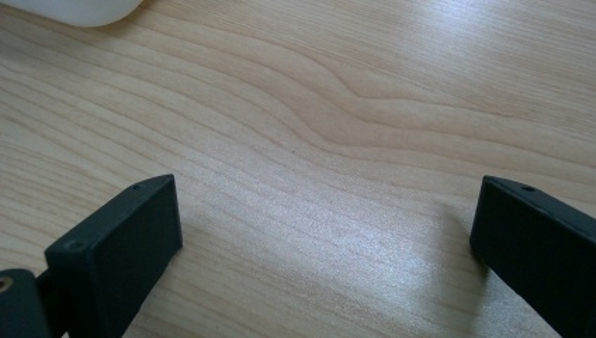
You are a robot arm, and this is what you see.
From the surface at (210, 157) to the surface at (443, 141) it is 3 in.
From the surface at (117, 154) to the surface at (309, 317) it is 4 in.
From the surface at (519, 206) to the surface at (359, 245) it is 2 in.
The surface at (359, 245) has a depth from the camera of 4 in.
